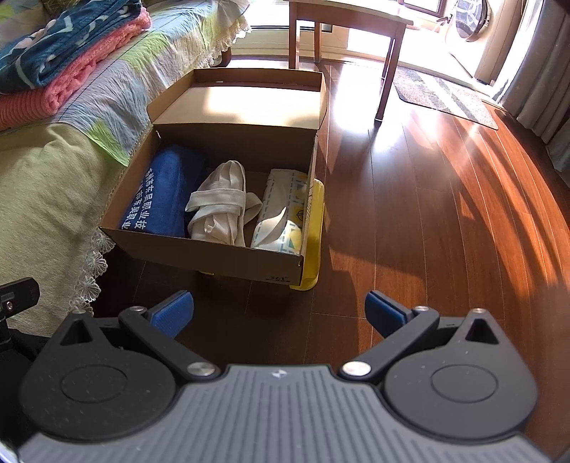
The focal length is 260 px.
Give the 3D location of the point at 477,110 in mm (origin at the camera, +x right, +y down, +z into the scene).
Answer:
(1011, -611, 988)

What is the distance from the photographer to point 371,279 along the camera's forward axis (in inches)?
23.21

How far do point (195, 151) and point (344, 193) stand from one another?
0.41 meters

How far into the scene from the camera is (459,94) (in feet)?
3.42

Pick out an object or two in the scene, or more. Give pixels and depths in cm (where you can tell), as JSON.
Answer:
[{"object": "wooden table", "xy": [349, 21], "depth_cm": 60.2}, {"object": "wood floor", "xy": [445, 213], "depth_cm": 68.0}, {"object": "rug", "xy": [445, 95], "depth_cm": 101.7}, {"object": "white patterned bag", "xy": [281, 213], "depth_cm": 43.4}, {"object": "open cardboard box", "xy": [213, 256], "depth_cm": 36.3}, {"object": "green cover", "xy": [42, 192]}]

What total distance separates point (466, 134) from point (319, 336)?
99.6cm

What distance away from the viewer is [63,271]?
0.34 metres

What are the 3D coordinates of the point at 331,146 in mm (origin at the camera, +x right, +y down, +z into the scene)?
(164, -264, 806)

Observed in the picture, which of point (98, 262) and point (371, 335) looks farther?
point (371, 335)

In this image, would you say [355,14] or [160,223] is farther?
[355,14]

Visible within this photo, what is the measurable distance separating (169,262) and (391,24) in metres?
0.83

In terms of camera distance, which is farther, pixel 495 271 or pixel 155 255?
pixel 495 271

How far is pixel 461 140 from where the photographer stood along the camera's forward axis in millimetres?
850

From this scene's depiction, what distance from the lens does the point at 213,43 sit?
765 millimetres

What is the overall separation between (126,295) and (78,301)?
0.20 meters

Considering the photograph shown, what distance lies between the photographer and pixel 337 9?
57.3 centimetres

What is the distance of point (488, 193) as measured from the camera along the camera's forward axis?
721mm

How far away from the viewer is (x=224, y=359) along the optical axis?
507mm
